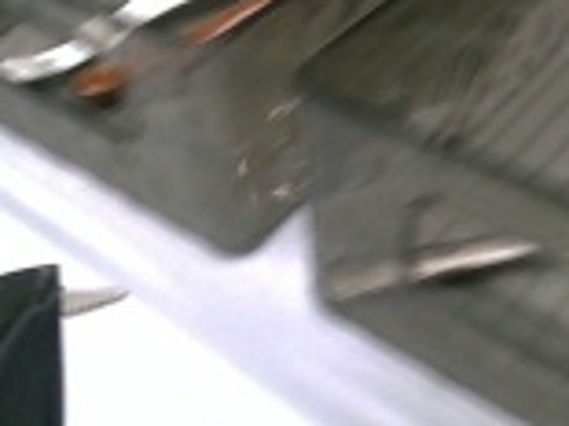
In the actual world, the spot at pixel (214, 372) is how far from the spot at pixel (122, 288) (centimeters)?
roughly 4.4 cm

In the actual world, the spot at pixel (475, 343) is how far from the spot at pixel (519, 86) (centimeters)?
roughly 14.0 cm

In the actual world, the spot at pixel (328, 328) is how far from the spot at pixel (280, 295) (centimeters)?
roughly 1.9 cm

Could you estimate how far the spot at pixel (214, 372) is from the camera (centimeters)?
About 21.6 cm.

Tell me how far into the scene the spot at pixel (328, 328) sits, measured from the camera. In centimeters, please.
I'd estimate 22.4 cm.

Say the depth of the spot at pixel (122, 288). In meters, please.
The camera is 0.240 m from the spot at pixel (122, 288).

